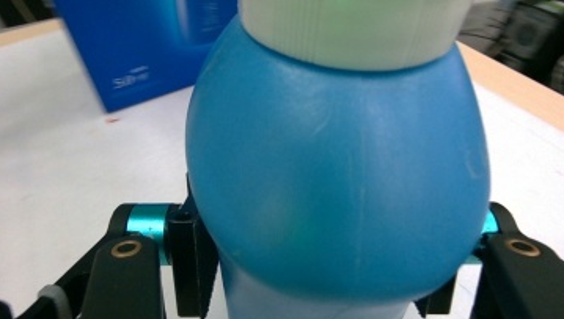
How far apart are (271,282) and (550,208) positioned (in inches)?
11.71

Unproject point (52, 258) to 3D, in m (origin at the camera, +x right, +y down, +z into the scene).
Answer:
(-0.162, 0.070, 0.230)

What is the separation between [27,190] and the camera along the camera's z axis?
268 millimetres

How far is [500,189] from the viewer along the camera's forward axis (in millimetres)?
284

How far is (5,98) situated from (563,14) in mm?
1589

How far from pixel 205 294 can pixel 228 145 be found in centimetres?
4.9

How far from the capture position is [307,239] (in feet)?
0.191

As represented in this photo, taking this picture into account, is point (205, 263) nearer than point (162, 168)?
Yes

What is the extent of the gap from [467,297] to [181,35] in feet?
1.029

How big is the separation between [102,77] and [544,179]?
392 mm

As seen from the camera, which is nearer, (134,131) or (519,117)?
(134,131)

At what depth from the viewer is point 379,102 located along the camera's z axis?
0.179 ft

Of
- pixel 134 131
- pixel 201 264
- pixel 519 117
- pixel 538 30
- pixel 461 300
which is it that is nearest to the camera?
pixel 201 264

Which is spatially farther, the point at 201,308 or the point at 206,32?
the point at 206,32

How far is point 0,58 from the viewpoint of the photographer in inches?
15.70

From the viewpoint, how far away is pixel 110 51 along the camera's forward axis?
0.295 metres

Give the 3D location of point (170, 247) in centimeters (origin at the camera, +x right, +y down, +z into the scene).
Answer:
(-2.7, 2.1, 8.1)

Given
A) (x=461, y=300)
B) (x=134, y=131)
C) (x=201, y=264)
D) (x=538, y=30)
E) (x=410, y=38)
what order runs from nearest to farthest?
1. (x=410, y=38)
2. (x=201, y=264)
3. (x=461, y=300)
4. (x=134, y=131)
5. (x=538, y=30)

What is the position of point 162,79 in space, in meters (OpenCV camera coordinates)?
(-0.121, -0.081, 0.341)

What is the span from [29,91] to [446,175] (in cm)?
43.1

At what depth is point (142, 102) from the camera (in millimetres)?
347

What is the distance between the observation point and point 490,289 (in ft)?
0.246

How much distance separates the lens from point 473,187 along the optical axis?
0.205 ft
